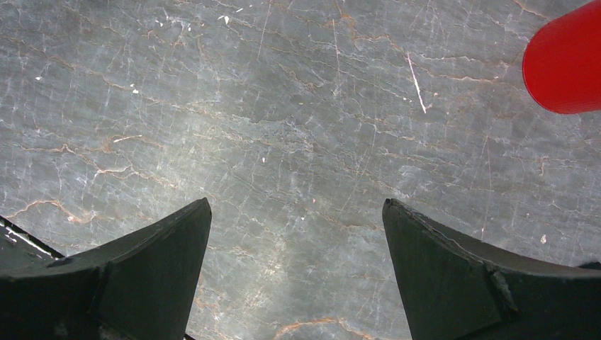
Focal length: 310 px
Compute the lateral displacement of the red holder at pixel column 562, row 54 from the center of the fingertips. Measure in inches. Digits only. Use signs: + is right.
9.8
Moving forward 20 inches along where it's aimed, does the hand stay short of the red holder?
no
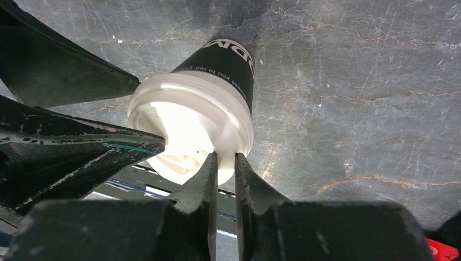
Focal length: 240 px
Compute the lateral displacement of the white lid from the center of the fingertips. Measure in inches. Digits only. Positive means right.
-0.8
